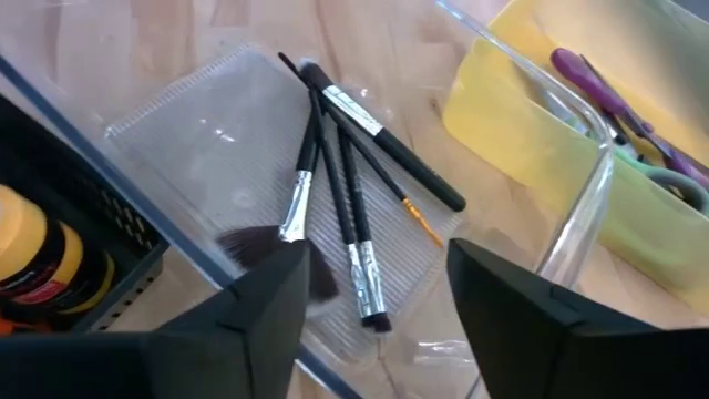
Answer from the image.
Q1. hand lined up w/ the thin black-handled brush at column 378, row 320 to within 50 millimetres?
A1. No.

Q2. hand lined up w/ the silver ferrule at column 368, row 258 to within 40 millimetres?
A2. No.

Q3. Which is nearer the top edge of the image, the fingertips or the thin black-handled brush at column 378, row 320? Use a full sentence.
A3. The fingertips are nearer the top of the image than the thin black-handled brush at column 378, row 320.

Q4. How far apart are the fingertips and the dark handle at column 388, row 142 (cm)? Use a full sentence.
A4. The dark handle at column 388, row 142 lies roughly 14.9 centimetres from the fingertips.

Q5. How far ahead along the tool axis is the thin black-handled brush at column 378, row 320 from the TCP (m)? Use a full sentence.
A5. In the gripper's forward direction, the gap from the tips to the thin black-handled brush at column 378, row 320 measures 0.070 metres.

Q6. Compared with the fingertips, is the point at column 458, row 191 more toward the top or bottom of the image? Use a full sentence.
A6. The point at column 458, row 191 is nearer the top of the image than the fingertips.

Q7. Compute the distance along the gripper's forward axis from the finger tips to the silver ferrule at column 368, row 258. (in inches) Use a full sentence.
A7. The remaining forward travel before the fingers are even with the silver ferrule at column 368, row 258 is 3.7 inches.

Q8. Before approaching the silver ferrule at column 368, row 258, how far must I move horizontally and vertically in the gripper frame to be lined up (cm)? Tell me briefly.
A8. Go 0.2 centimetres to the left and 5.4 centimetres down.

